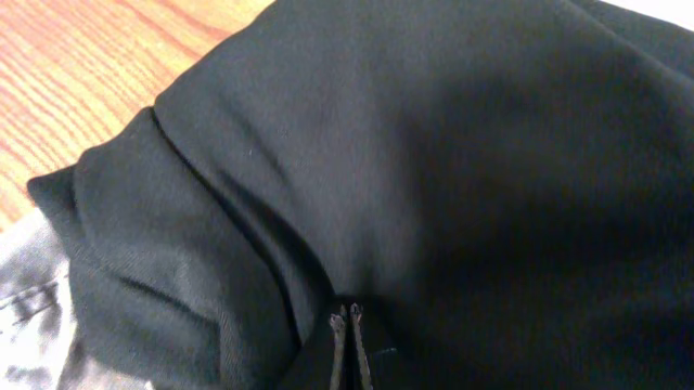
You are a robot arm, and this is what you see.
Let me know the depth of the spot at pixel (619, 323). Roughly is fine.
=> It's about 118 millimetres away.
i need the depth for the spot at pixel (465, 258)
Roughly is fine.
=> The depth is 125 millimetres.
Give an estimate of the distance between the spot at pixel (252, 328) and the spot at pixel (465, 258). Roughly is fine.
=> Somewhere around 75 millimetres.
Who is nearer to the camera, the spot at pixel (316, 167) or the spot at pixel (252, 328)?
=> The spot at pixel (252, 328), it seems.
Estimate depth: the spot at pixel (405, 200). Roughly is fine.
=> Around 129 millimetres.
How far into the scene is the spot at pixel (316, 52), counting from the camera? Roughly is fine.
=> Roughly 148 millimetres.
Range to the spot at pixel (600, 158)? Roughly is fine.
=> It's about 139 millimetres away.
